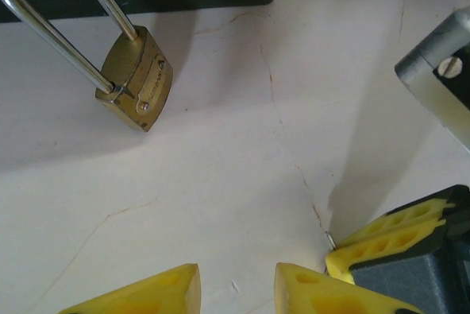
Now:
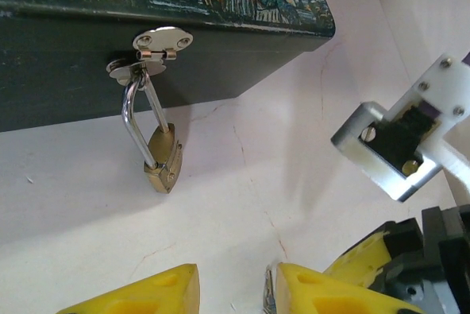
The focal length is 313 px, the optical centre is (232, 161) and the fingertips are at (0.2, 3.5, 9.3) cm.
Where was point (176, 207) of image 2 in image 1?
[161, 151]
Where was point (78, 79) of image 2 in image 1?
out of view
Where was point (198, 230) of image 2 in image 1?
[192, 184]
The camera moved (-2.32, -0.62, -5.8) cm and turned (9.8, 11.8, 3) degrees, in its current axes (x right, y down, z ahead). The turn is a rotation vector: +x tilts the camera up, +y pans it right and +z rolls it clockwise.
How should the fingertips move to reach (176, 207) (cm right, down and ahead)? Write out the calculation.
In image 1: (161, 151)
Lens distortion: small
Without the rotation = (161, 151) rotated by (-9.8, -11.8, -3) degrees = (89, 212)
Parallax in x = 89 − 176 = -87 px
Pixels from centre = 89 − 232 = -143 px
Depth = (focal length × move right − pixels from centre × move ahead) / parallax = (313 × (-2.32) − (-143) × (-5.8)) / (-87) = (-726.16 − 829.4) / (-87) = -1555.56 / (-87) = 17.9 cm
Right of the camera = (x − centre x) × depth / focal length = (176 − 232) × 17.9 / 313 = -3.2 cm
Down from the camera = (y − centre y) × depth / focal length = (207 − 161) × 17.9 / 313 = 2.6 cm
From the fingertips = (right, down, depth) − fingertips = (-3.2, 2.6, 17.9) − (0.2, 3.5, 9.3) = (-3.4, -0.9, 8.6) cm
If I closed now, would that point be between the fingertips? no
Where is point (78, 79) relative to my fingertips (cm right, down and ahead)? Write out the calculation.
In image 1: out of view, so can't triangulate
Depth ≈ 11.4 cm
Right of the camera = (x − centre x) × depth / focal length = (78 − 232) × 11.4 / 313 = -5.6 cm
Down from the camera = (y − centre y) × depth / focal length = (79 − 161) × 11.4 / 313 = -3.0 cm
From the fingertips = (right, down, depth) − fingertips = (-5.6, -3.0, 11.4) − (0.2, 3.5, 9.3) = (-5.8, -6.5, 2.1) cm
If I closed now, would that point be between the fingertips? no
